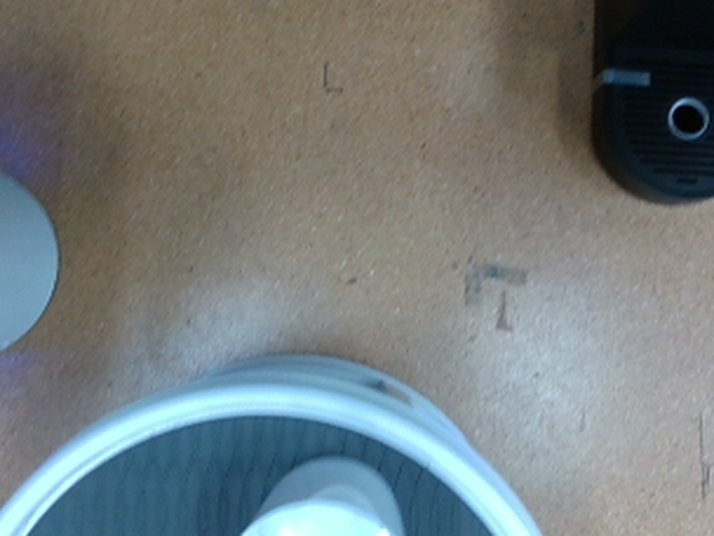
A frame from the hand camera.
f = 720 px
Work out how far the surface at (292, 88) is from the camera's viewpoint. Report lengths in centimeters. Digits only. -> 53.8
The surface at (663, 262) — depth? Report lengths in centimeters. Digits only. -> 52.5
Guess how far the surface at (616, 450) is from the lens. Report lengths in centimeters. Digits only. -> 51.6
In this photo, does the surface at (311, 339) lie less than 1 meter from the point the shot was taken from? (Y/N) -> Y
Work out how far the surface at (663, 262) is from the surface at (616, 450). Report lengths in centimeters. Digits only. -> 14.0
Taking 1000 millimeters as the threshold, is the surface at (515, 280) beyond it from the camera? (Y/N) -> N
